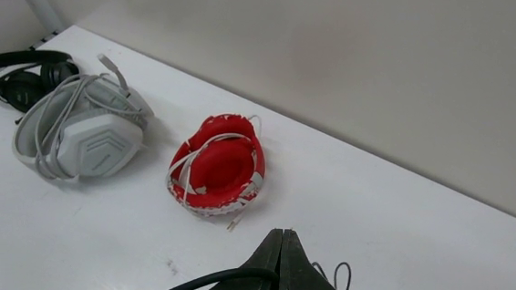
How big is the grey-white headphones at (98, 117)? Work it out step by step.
Real span ≈ 17.6 cm
Opposite edges: (36, 171), (133, 89)
Span in pixels = √((133 − 36)² + (171 − 89)²) = 127 px
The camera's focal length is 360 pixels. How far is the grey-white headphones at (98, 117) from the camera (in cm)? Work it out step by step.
Distance = focal length × real span ÷ span in pixels = 360 × 17.6 ÷ 127 = 49.9 cm
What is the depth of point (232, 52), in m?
0.57
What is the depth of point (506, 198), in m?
0.50
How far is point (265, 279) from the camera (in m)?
0.09
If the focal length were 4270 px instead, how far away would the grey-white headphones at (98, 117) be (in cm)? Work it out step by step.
Distance = focal length × real span ÷ span in pixels = 4270 × 17.6 ÷ 127 = 591.7 cm
